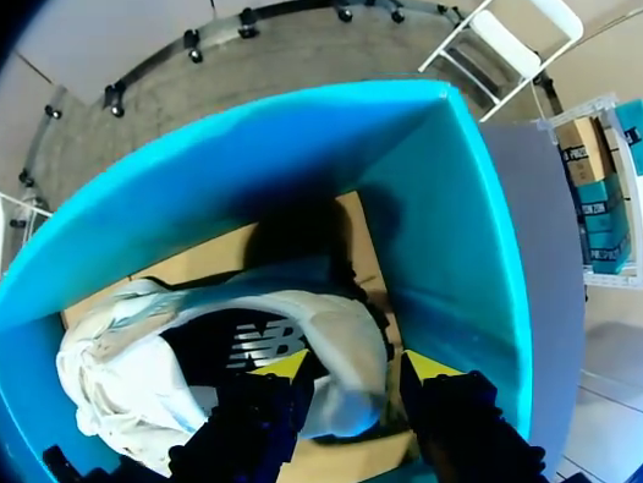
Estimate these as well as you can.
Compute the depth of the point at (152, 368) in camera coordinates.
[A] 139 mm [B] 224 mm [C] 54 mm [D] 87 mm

[D] 87 mm

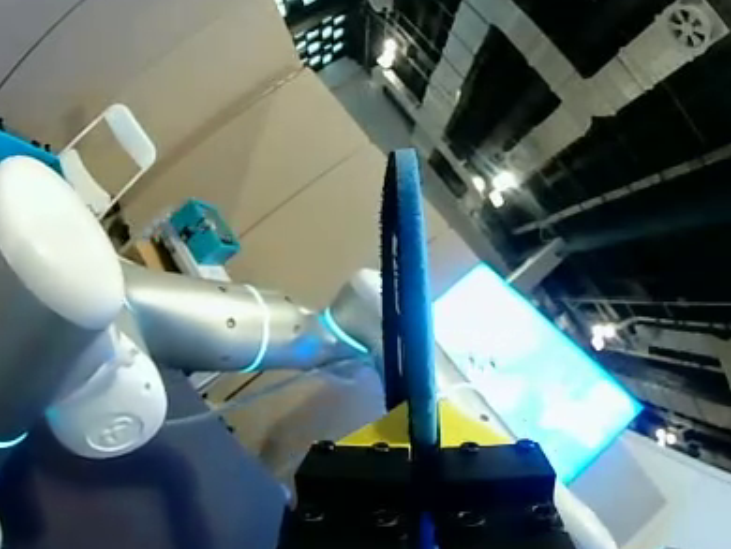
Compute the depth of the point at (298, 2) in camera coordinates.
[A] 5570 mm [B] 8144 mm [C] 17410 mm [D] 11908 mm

[A] 5570 mm

